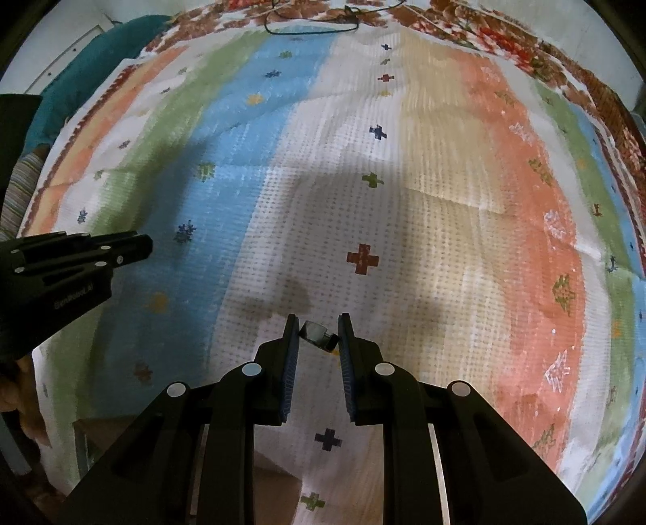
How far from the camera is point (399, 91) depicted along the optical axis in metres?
0.214

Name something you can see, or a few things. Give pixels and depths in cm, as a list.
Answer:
- cloth (444, 181): 17.4 cm

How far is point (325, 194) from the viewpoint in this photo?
0.175 meters

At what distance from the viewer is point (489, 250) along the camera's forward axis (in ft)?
0.507

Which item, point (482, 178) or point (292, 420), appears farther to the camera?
point (482, 178)

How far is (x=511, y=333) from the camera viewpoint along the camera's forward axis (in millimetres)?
136

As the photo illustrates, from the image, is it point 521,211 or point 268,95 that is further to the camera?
point 268,95

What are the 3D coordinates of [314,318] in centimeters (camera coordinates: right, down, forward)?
(-0.5, 3.3, 14.8)

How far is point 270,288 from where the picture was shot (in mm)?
157

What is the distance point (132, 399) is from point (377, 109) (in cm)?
33.6

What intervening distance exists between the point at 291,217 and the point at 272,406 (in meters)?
0.130

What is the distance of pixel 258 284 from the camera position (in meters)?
0.158

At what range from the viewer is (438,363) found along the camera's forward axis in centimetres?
13.4

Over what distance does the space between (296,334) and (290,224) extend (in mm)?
84

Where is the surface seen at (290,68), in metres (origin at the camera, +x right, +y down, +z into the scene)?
(-0.041, -0.255, 0.247)

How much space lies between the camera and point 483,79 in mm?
242

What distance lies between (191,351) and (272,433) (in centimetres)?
7.8

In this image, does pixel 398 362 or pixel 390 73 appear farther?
pixel 390 73
